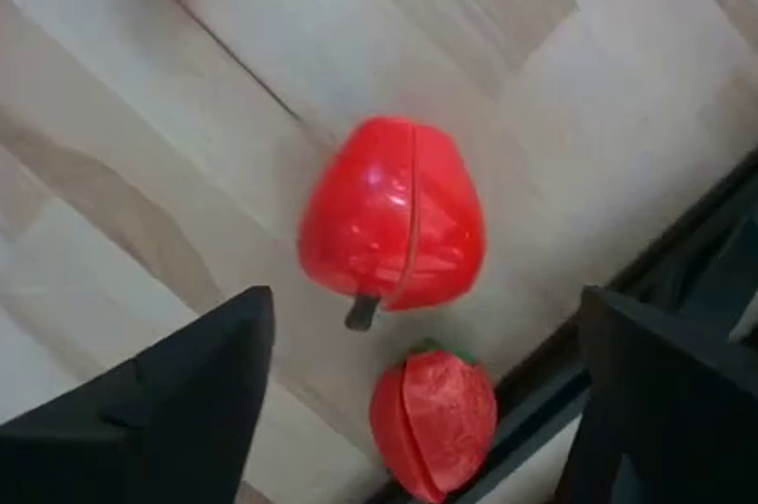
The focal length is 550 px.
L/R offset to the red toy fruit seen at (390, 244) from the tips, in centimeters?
1 cm left
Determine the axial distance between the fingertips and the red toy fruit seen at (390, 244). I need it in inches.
approx. 2 in
